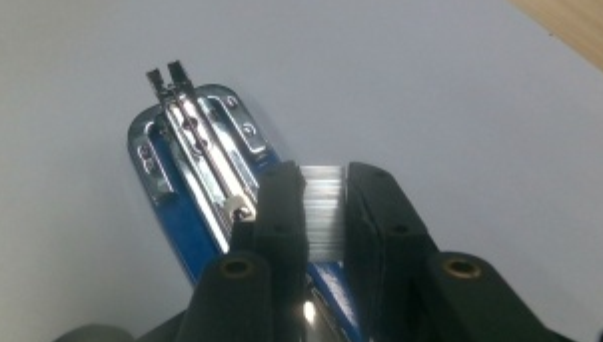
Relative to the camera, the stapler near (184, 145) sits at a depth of 16.8 centimeters.
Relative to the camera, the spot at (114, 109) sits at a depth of 21.4 centimeters.
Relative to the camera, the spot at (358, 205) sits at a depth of 8.6 centimeters.
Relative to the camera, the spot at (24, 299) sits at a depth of 16.8 centimeters.
